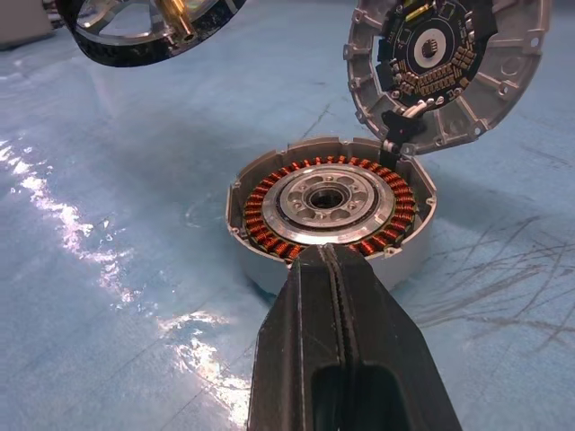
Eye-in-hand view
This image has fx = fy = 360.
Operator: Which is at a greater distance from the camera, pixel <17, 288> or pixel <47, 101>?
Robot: pixel <47, 101>
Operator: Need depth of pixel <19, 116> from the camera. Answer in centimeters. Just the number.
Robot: 38.6
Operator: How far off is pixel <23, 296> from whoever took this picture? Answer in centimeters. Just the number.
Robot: 18.3
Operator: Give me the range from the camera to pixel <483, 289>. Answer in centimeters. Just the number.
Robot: 15.2
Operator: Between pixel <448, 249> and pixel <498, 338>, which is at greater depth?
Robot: pixel <448, 249>
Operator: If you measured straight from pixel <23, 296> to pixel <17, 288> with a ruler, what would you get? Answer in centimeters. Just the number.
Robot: 0.9
